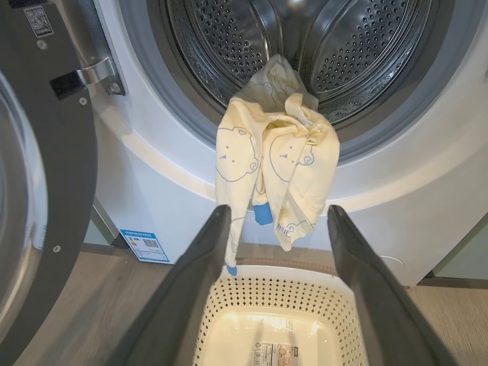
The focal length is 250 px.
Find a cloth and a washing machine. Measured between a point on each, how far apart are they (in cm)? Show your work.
Cloth: at (278, 145), depth ≈ 31.4 cm
Washing machine: at (450, 82), depth ≈ 24.7 cm
Difference across the image ≈ 18.6 cm
Depth difference = 31.4 - 24.7 = 6.7 cm
Total distance = √(difference across the image² + depth difference²) = √(18.6² + 6.7²) = 19.8 cm
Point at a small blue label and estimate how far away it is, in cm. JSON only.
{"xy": [142, 242], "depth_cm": 48.7}
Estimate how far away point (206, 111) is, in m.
0.311
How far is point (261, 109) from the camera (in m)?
0.368
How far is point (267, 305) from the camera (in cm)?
48.8
